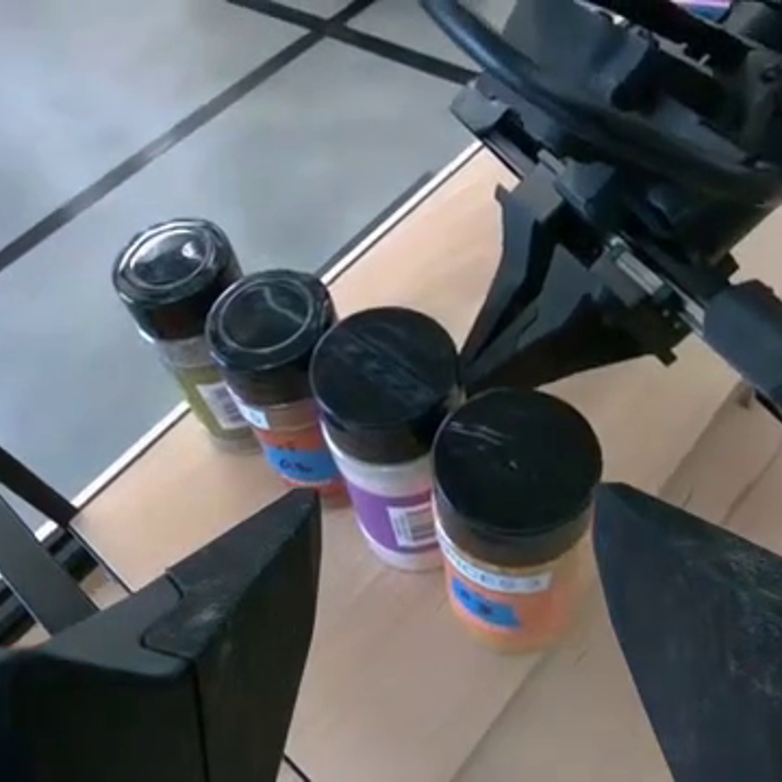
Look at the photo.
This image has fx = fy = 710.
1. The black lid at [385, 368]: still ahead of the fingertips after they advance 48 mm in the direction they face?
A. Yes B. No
A.
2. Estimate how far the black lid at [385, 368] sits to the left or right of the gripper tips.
left: 1.1 cm
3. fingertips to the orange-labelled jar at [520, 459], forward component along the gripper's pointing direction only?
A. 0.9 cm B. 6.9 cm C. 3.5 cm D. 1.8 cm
B.
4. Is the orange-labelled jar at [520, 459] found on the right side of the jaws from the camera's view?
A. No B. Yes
B.
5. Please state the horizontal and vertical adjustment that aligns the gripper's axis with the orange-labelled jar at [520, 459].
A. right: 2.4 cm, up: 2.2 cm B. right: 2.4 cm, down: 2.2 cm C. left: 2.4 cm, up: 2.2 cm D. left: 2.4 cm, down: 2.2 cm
B.
